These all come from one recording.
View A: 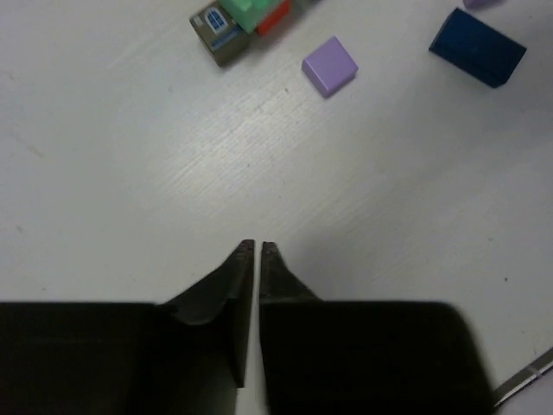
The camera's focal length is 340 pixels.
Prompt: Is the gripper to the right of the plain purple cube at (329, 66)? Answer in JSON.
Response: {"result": false}

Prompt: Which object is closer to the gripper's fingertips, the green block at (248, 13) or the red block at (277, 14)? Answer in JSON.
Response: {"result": "green block"}

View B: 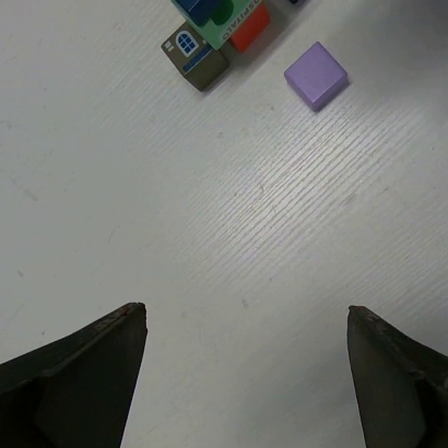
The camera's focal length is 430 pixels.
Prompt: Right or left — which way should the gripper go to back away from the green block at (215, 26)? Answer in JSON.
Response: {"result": "right"}

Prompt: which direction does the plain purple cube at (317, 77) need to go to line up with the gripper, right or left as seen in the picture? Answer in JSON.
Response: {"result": "left"}

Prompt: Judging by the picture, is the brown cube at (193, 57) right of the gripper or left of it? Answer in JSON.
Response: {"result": "left"}

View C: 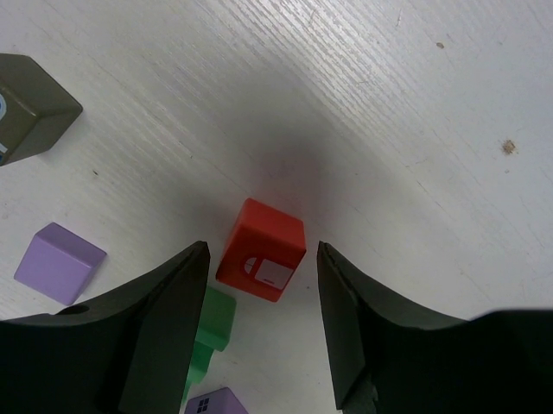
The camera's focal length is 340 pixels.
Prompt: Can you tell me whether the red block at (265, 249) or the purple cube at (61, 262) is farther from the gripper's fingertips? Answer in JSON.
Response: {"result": "purple cube"}

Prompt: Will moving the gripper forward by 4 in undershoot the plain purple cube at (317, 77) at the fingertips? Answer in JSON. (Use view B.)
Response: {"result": true}

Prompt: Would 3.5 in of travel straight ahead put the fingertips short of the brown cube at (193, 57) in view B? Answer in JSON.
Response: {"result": true}

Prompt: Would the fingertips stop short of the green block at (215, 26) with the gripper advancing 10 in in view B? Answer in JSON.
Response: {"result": false}

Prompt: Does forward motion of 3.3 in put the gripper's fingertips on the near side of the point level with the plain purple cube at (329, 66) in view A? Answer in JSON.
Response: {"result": true}

